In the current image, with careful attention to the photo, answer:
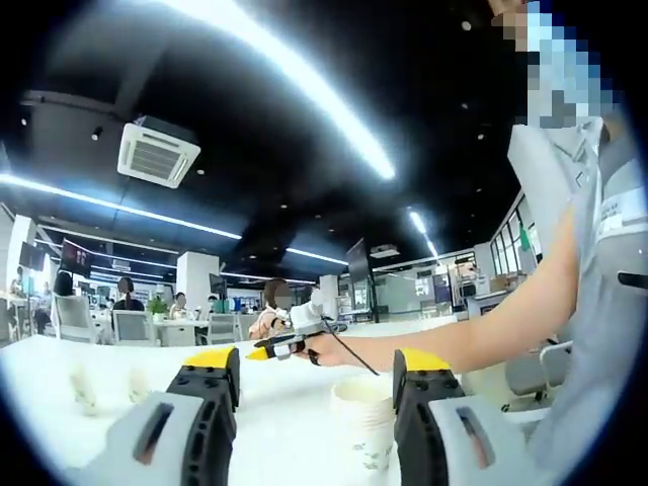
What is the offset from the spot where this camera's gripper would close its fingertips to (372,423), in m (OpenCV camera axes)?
(0.048, 0.101, 0.020)

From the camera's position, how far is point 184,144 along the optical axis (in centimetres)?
158.7

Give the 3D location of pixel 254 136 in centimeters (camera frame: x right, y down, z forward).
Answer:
(-72.0, -127.9, 196.5)

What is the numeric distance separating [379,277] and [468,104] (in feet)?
17.05

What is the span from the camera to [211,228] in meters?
3.86

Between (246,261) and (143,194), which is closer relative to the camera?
(143,194)

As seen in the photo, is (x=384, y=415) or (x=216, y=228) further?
(x=216, y=228)

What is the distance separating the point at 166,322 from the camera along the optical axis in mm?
2167

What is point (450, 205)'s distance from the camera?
3.75m

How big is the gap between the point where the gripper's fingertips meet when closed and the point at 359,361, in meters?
0.32

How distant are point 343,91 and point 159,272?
280.79 inches

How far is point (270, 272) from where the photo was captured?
6.33 metres

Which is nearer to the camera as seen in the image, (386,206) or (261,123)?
(261,123)

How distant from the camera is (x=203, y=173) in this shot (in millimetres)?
2343

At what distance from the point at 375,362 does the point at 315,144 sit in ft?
7.78

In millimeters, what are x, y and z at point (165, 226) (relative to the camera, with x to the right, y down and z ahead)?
(-3261, -600, 3573)

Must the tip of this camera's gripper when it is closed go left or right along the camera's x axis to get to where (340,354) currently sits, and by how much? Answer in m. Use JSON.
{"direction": "right", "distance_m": 0.042}

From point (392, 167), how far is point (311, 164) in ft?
3.70

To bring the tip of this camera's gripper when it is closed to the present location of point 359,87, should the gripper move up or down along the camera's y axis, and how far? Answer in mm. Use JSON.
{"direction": "up", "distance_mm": 1588}

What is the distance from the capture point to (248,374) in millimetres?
562

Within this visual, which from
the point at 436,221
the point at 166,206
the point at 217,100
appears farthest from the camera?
the point at 436,221

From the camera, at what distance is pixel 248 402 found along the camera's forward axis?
0.35 meters

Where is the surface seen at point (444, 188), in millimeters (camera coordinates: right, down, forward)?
(2173, -1165, 3181)

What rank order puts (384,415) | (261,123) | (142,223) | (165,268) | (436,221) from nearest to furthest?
(384,415) < (261,123) < (142,223) < (436,221) < (165,268)

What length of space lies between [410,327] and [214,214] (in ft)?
11.38

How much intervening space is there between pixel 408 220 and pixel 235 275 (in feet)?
16.39

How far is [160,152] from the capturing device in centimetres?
155.7
